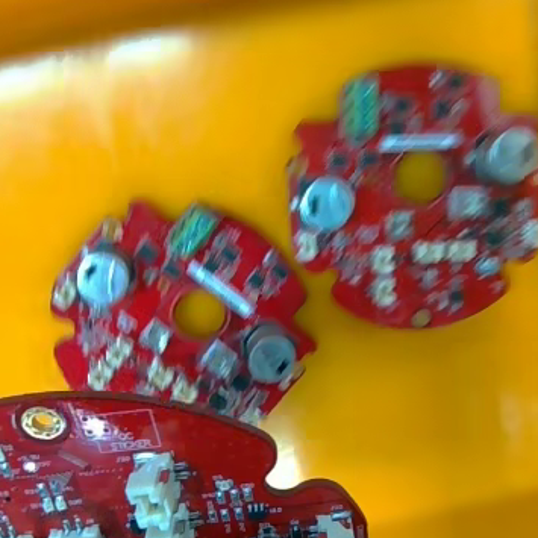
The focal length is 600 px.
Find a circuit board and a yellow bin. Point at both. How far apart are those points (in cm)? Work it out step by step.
Circuit board: at (344, 199), depth ≈ 18.9 cm
Yellow bin: at (535, 479), depth ≈ 27.2 cm
Offset across the image ≈ 14.3 cm
Depth offset = 27.2 - 18.9 = 8.3 cm
Distance = √(offset across the image² + depth offset²) = √(14.3² + 8.3²) = 16.5 cm
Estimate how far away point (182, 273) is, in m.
0.211
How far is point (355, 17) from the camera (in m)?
0.191
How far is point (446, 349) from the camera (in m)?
0.240
